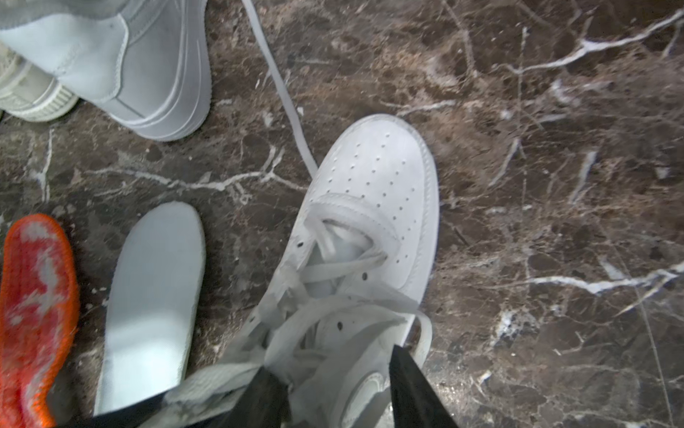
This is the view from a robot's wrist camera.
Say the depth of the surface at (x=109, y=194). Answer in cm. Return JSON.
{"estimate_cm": 22.8}
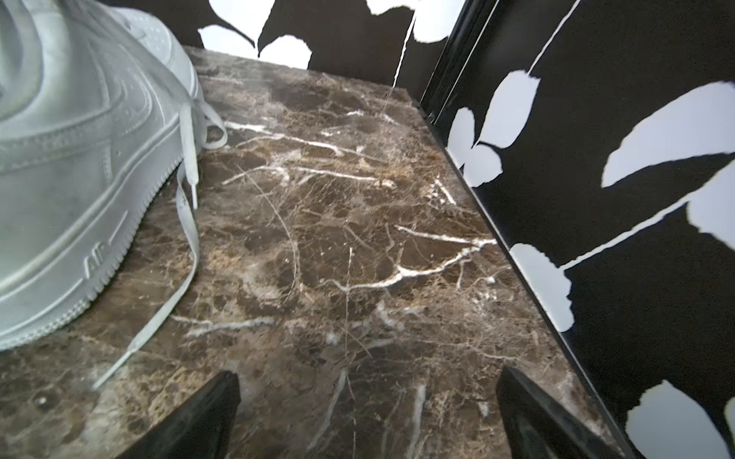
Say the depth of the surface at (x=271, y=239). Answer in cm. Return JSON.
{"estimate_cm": 19.7}
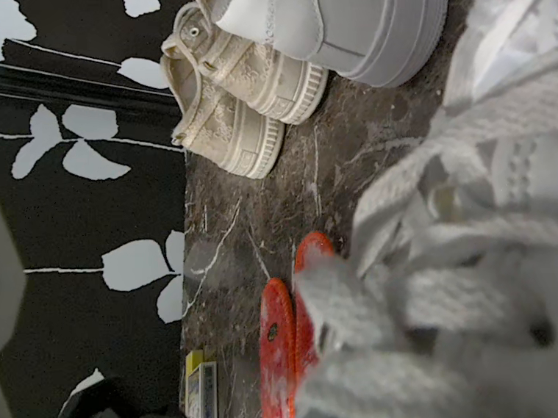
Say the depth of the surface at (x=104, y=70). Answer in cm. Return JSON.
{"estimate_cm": 88.4}
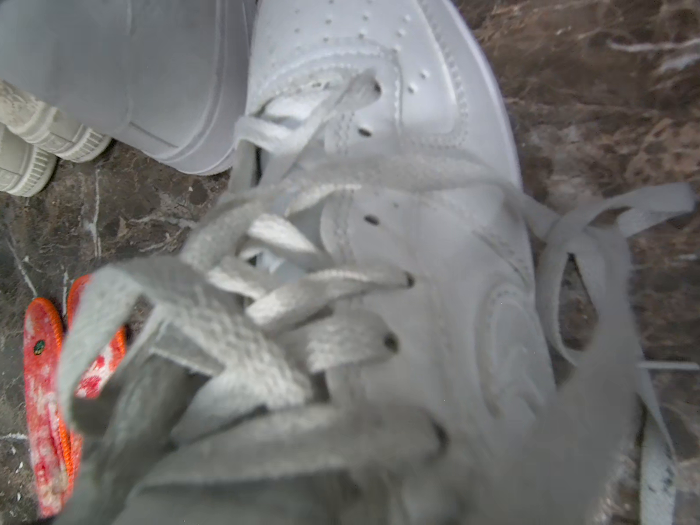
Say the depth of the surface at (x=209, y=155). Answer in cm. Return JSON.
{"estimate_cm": 15.7}
